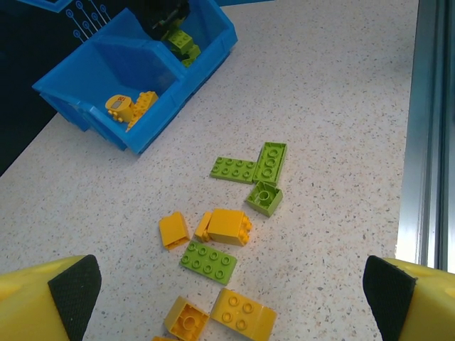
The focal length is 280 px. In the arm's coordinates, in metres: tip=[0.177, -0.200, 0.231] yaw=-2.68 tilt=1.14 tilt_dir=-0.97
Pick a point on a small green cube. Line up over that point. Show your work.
Small green cube: at (263, 197)
Spot straight below the gripper: (295, 340)
Offset right in the picture ≈ -0.019 m
Offset up in the picture ≈ 0.152 m
Picture right, in the arm's axes = (cos(yaw), sin(yaw)) = (cos(-2.68), sin(-2.68)) = (-0.895, -0.445)
Picture up, in the arm's axes = (-sin(yaw), cos(yaw)) = (0.445, -0.895)
Move = offset right × picture right + offset up × picture up = -0.019 × (-0.895, -0.445) + 0.152 × (0.445, -0.895) = (0.085, -0.128) m
New position = tip + move = (0.177, -0.200) + (0.085, -0.128) = (0.262, -0.328) m
Length of the move = √(0.085² + (-0.128)²) = 0.154 m
Lined up before the move (within 0.02 m)? 0.154 ≥ 0.02, so no
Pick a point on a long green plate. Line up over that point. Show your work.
Long green plate: at (208, 261)
Spot straight below the gripper: (295, 340)
Offset right in the picture ≈ -0.088 m
Offset up in the picture ≈ 0.079 m
Picture right, in the arm's axes = (cos(yaw), sin(yaw)) = (cos(-2.68), sin(-2.68)) = (-0.895, -0.445)
Picture up, in the arm's axes = (-sin(yaw), cos(yaw)) = (0.445, -0.895)
Move = offset right × picture right + offset up × picture up = -0.088 × (-0.895, -0.445) + 0.079 × (0.445, -0.895) = (0.114, -0.032) m
New position = tip + move = (0.177, -0.200) + (0.114, -0.032) = (0.291, -0.232) m
Length of the move = √(0.114² + (-0.032)²) = 0.118 m
Lined up before the move (within 0.02 m)? 0.118 ≥ 0.02, so no
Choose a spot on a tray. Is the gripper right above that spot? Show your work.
Tray: at (184, 88)
Spot straight below the gripper: (295, 340)
Offset right in the picture ≈ -0.136 m
Offset up in the picture ≈ 0.370 m
Picture right, in the arm's axes = (cos(yaw), sin(yaw)) = (cos(-2.68), sin(-2.68)) = (-0.895, -0.445)
Picture up, in the arm's axes = (-sin(yaw), cos(yaw)) = (0.445, -0.895)
Move = offset right × picture right + offset up × picture up = -0.136 × (-0.895, -0.445) + 0.370 × (0.445, -0.895) = (0.286, -0.271) m
New position = tip + move = (0.177, -0.200) + (0.286, -0.271) = (0.463, -0.471) m
Length of the move = √(0.286² + (-0.271)²) = 0.394 m
Lined up (within 0.02 m)? 0.394 ≥ 0.02, so no
